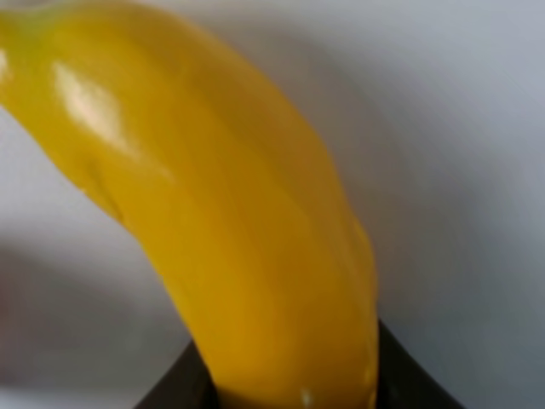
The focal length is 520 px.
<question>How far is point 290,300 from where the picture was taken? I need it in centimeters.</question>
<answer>Close to 7.2 centimeters.</answer>
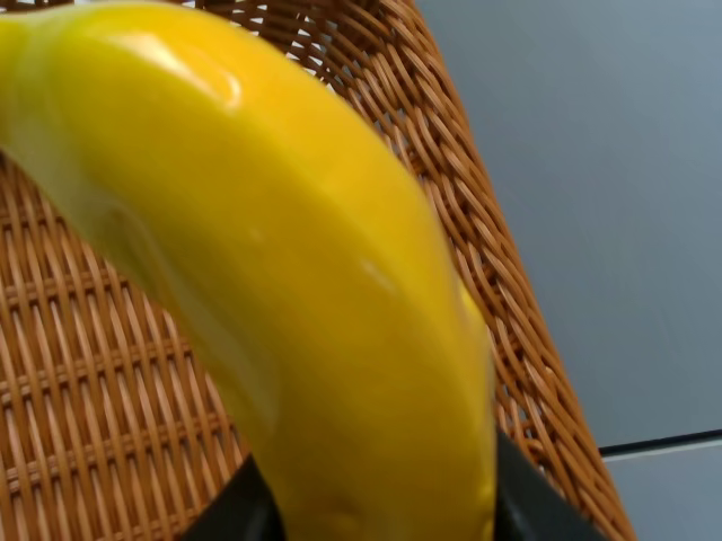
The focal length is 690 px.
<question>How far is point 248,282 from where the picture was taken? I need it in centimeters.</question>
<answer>Close to 7.0 centimeters.</answer>
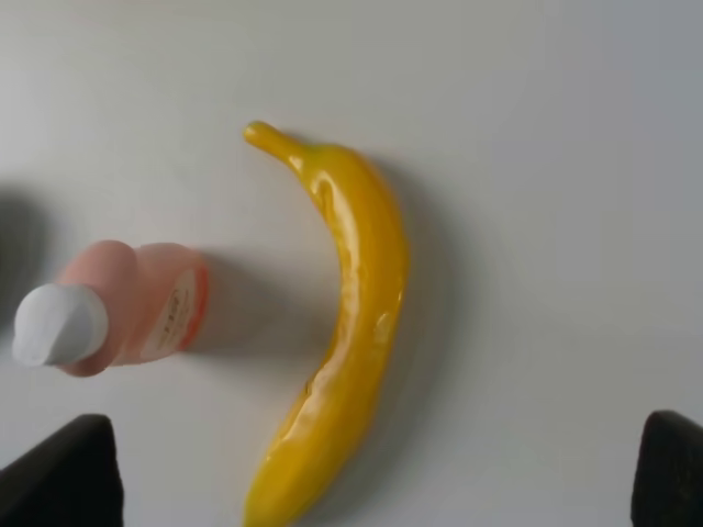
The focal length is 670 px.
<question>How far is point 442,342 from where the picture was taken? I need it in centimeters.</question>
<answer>Close to 33.5 centimeters.</answer>
